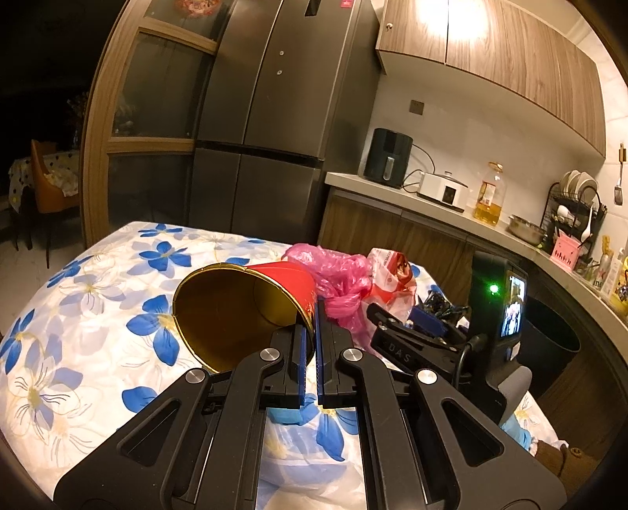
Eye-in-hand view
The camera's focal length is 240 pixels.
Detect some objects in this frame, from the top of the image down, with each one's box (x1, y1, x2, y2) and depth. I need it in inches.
1. gray refrigerator: [188, 0, 380, 243]; 31.0 in
2. black air fryer: [364, 128, 413, 189]; 43.5 in
3. cooking oil bottle: [473, 162, 507, 226]; 38.6 in
4. pink plastic bag: [282, 244, 372, 338]; 10.4 in

